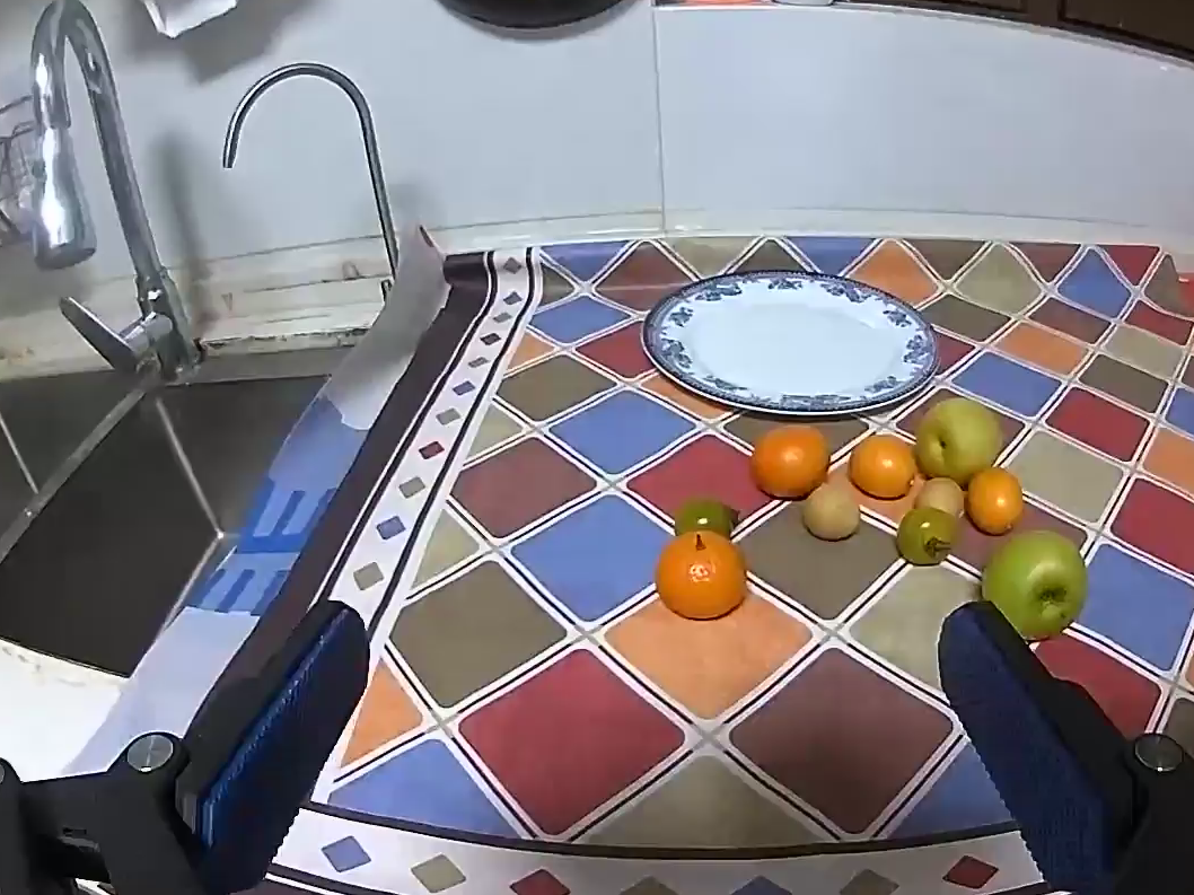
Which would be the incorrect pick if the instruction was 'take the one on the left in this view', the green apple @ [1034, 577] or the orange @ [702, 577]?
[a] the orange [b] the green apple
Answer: [b]
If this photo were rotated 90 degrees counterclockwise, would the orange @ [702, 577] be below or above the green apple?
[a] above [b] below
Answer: [b]
